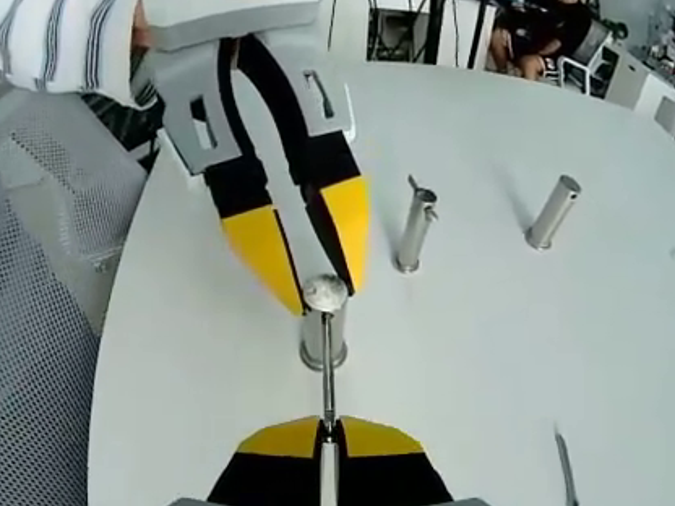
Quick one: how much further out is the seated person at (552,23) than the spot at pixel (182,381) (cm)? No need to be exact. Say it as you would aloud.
one hundred thirty-six centimetres

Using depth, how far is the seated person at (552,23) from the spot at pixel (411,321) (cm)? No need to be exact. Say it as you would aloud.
two hundred forty-seven centimetres

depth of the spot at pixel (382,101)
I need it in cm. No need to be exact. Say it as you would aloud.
forty centimetres

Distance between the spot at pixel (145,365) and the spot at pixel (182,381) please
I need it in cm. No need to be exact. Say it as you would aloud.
three centimetres

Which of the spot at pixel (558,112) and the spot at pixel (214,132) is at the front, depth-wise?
the spot at pixel (214,132)

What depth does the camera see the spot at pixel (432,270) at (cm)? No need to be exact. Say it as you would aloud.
twenty-three centimetres

